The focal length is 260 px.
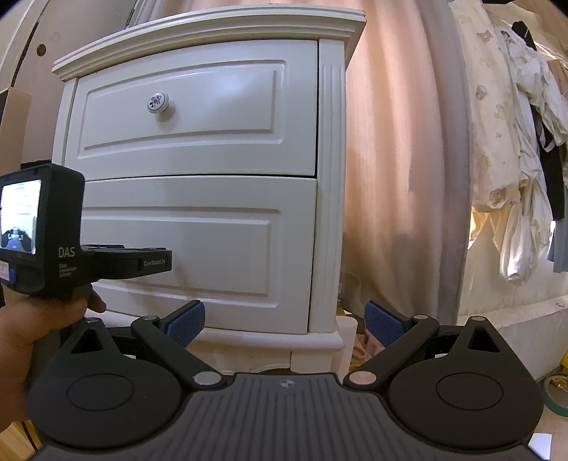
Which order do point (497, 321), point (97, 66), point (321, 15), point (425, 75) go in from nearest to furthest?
point (321, 15)
point (97, 66)
point (425, 75)
point (497, 321)

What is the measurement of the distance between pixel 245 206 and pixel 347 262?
59.7cm

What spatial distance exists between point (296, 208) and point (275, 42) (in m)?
0.225

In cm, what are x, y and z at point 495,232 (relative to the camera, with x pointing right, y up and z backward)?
(81.7, 3.3, -78.7)

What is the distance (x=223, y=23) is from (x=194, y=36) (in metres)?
0.045

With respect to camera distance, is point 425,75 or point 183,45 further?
point 425,75

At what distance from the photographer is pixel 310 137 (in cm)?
29.1

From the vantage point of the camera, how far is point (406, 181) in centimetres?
78.8

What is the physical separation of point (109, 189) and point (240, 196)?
192mm

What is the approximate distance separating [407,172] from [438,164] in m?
0.114

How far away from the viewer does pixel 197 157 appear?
29.7 centimetres

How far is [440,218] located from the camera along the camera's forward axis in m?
0.731

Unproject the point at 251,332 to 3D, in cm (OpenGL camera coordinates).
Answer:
(-4.3, -11.6, -31.7)

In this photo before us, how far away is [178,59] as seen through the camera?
0.277 metres

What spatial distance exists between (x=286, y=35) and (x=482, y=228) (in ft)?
2.961

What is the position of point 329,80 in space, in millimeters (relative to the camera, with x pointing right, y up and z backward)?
(53, 196, -277)

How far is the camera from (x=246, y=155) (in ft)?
0.970

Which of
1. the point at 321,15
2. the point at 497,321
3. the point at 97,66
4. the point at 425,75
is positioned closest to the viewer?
the point at 321,15

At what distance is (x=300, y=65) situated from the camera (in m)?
0.277

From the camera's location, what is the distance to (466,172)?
27.18 inches

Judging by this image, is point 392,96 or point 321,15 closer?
point 321,15

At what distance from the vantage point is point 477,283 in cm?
87.9

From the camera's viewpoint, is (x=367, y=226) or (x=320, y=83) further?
(x=367, y=226)
